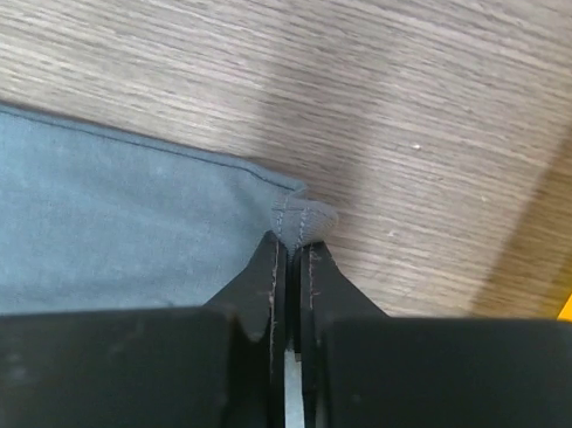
Which of the two, point (559,271) or point (558,67), is further from the camera?
point (559,271)
How far away does point (344,19) sit from the point where this was shot in m?
Estimated at 0.133 metres.
What's the z-distance of point (67,228) from the camera in m?
Around 0.151 metres.
How far does the camera sit from point (459,27) in m?
0.133 metres, roughly.
Point (123,15) closer than 0.072 metres to the lens? True or false?
False.
Can you tell how far point (553,45) is from the camera in m?
0.134 metres or so.
Calculate the distance from point (553,45) to point (459,27). Give it in m.
~0.030 metres
